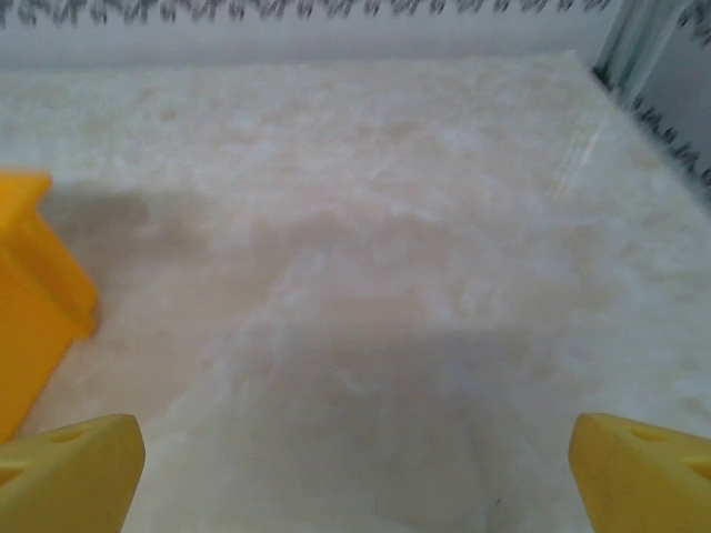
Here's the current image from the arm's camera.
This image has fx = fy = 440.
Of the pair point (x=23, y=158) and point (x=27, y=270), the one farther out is point (x=23, y=158).
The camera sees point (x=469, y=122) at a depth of 34.9 centimeters.
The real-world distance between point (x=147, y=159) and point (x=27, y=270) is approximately 16.1 centimeters.
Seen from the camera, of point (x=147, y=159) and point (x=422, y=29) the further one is point (x=422, y=29).
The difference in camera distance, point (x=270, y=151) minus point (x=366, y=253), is 6.3 centimeters.
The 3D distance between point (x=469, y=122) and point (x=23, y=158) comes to 33.7 centimeters.
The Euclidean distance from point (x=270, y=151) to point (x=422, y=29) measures 20.7 centimeters.
